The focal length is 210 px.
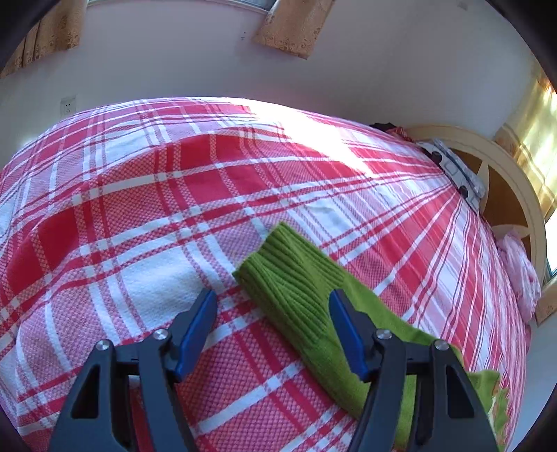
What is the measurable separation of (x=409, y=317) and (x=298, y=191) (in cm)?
16.0

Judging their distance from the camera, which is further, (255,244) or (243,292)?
(255,244)

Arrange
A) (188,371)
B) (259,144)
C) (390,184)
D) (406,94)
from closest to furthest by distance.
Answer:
1. (188,371)
2. (259,144)
3. (390,184)
4. (406,94)

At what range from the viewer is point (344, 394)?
93 millimetres

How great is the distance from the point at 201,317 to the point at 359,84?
71.22 inches

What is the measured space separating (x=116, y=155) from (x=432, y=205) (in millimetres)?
542

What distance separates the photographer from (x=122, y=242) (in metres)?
0.105

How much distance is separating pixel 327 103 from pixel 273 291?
157.3 cm

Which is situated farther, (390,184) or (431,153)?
(431,153)

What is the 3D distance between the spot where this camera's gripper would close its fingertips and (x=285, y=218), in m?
0.061

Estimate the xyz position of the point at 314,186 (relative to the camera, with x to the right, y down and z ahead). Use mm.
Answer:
(44, -51, 210)

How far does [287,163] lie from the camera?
0.701 feet

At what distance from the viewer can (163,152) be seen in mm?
138

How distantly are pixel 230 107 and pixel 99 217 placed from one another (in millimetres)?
244

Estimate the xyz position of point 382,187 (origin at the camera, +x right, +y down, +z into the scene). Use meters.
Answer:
(0.170, -0.077, 0.290)

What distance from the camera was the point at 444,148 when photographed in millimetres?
912

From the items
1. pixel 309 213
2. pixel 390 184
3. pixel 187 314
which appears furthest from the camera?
pixel 390 184

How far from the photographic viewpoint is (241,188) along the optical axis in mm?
166

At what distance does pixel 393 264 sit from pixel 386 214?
0.081 meters

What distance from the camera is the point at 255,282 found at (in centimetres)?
11.6

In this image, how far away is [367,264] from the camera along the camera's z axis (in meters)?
0.174

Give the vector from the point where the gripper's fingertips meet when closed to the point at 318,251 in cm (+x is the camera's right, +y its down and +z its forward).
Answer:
(3.3, -2.5, 1.7)

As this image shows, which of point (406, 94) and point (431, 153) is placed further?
point (406, 94)

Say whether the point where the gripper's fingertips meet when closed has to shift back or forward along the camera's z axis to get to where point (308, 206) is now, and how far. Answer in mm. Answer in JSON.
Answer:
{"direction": "forward", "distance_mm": 56}

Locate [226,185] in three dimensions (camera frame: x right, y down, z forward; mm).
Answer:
(-35, -40, 161)

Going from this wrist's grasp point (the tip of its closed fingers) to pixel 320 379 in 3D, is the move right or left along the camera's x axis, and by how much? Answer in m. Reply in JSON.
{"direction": "right", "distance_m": 0.028}

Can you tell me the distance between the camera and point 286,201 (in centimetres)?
17.8
